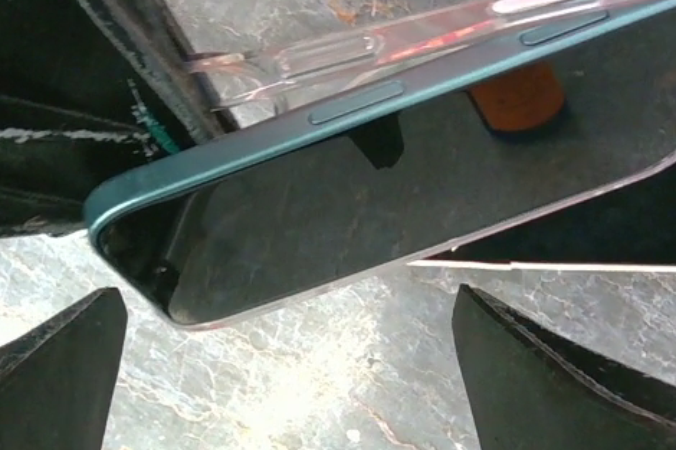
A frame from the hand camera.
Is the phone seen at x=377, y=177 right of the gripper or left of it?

right

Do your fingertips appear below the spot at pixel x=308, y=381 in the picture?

no

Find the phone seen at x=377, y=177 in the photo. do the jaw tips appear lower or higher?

lower

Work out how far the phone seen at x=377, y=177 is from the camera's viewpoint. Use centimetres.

12.0 cm

